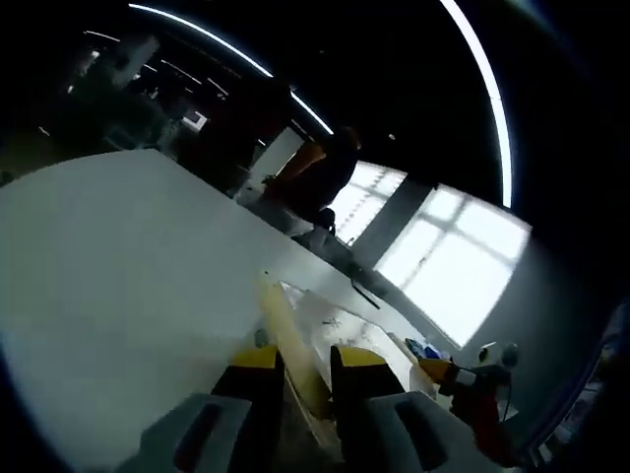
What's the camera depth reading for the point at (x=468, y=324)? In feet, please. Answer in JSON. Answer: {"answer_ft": 5.6}
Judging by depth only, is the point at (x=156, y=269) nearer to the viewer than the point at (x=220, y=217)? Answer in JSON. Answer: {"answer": true}
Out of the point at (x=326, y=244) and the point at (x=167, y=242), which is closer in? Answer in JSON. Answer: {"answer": "point at (x=167, y=242)"}
